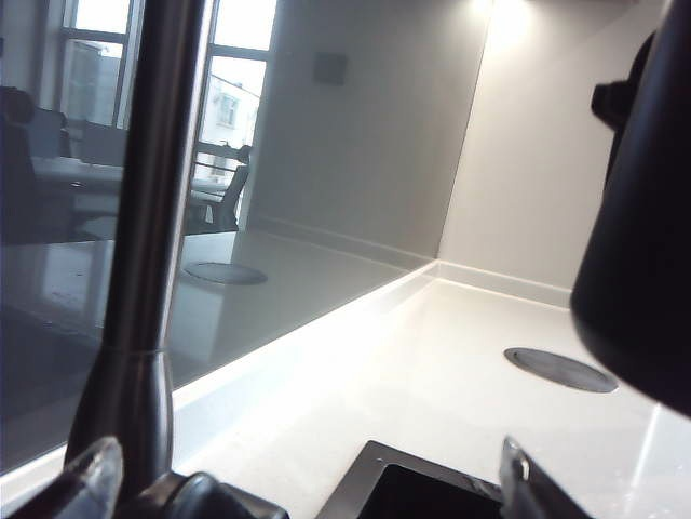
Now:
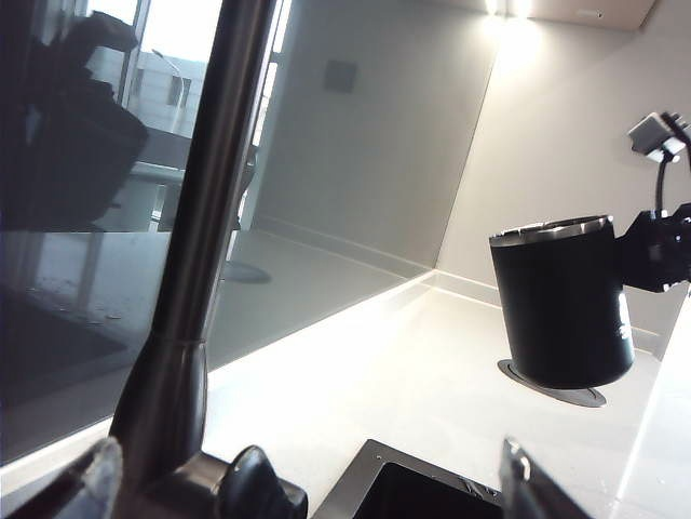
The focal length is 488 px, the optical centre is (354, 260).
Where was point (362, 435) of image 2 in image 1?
[363, 436]
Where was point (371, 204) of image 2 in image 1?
[364, 197]
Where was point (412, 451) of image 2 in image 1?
[416, 449]
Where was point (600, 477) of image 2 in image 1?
[615, 465]
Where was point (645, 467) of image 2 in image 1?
[661, 452]
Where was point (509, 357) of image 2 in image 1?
[515, 345]
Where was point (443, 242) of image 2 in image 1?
[444, 232]
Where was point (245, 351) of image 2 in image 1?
[236, 356]
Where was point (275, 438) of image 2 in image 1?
[273, 441]
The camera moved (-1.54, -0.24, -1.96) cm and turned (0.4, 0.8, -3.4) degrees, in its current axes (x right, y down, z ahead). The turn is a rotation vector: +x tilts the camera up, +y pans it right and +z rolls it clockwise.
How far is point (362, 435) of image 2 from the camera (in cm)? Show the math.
Match in image 1: (363, 436)
Lens distortion: small
With the camera's turn undone = (363, 436) rotated by (-0.4, -0.8, 3.4) degrees = (346, 440)
Parallax in x = 346 - 362 = -16 px
Pixels from centre = 346 - 354 = -8 px
Depth = (focal length × move right - pixels from centre × move ahead) / parallax = (488 × (-1.54) - (-8) × (-1.96)) / (-16) = (-751.52 - 15.68) / (-16) = -767.2 / (-16) = 48.0 cm
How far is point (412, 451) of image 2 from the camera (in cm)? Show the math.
Match in image 1: (416, 449)
Lens distortion: small
With the camera's turn undone = (416, 449) rotated by (-0.4, -0.8, 3.4) degrees = (398, 456)
Parallax in x = 398 - 412 = -14 px
Pixels from centre = 398 - 354 = 44 px
Depth = (focal length × move right - pixels from centre × move ahead) / parallax = (488 × (-1.54) - 44 × (-1.96)) / (-14) = (-751.52 - (-86.24)) / (-14) = -665.28 / (-14) = 47.5 cm
